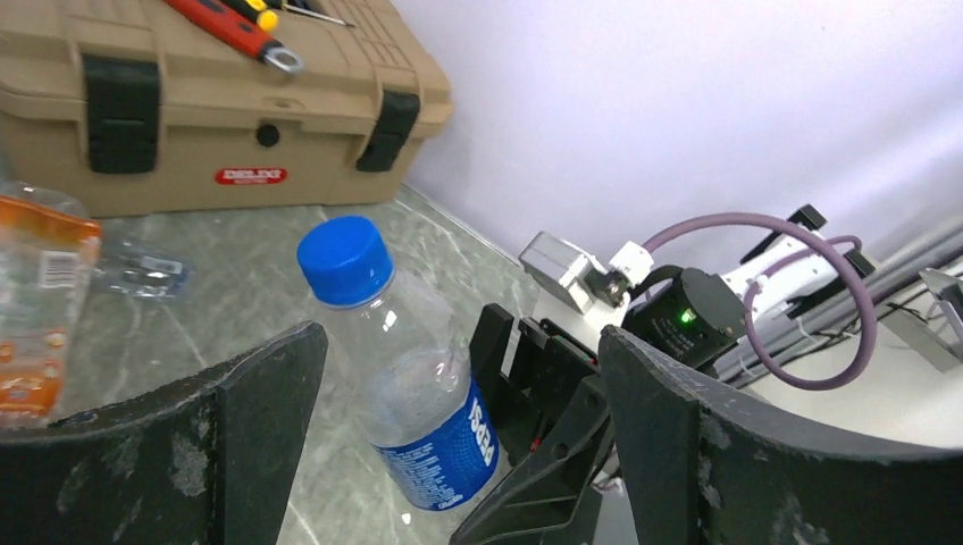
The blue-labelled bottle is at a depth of 7 in.
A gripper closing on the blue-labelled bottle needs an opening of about 2 in.
